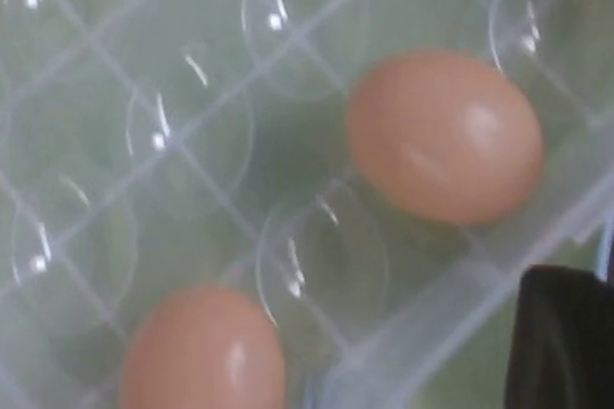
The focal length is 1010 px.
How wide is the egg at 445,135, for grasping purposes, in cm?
5.1 centimetres
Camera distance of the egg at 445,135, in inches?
10.2 inches
